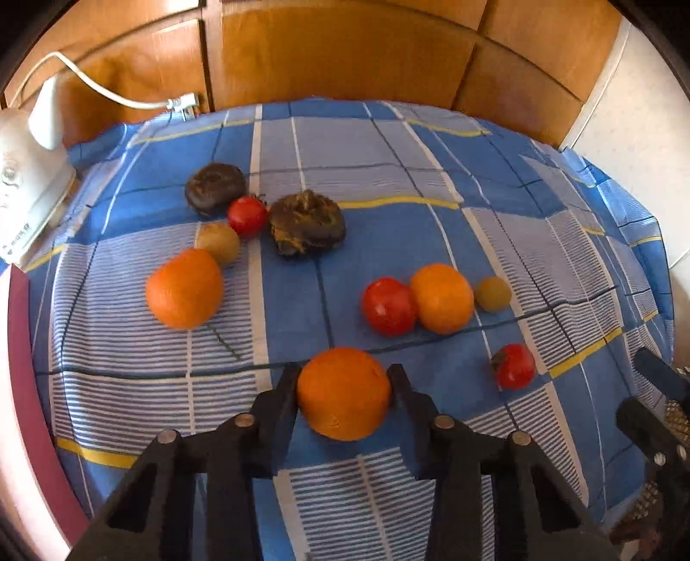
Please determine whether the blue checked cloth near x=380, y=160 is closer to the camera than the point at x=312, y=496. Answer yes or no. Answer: no
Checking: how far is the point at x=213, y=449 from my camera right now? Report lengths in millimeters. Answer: 62 millimeters
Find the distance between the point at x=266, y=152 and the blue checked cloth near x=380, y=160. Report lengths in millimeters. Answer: 104 millimeters
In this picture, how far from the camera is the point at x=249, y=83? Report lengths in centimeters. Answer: 25.2 centimeters
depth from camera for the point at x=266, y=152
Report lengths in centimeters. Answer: 20.7 centimeters
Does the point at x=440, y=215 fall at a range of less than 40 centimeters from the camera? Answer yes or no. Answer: yes
